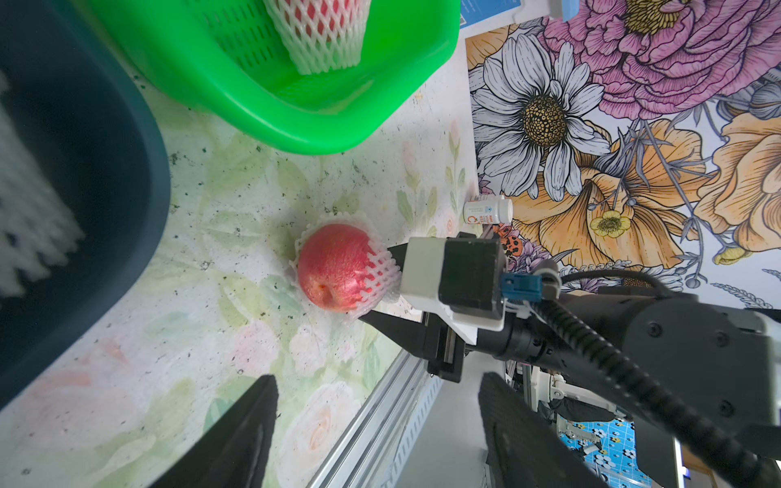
How far do the fingertips need to slide left or right to match up with the red apple @ (334, 261) in millimeters? No need to be exact. Just the number. Count right as positive. -> -31
Estimate depth: the red apple @ (334, 261). Measure in millimeters. No need to be exact. Just the number. -> 178
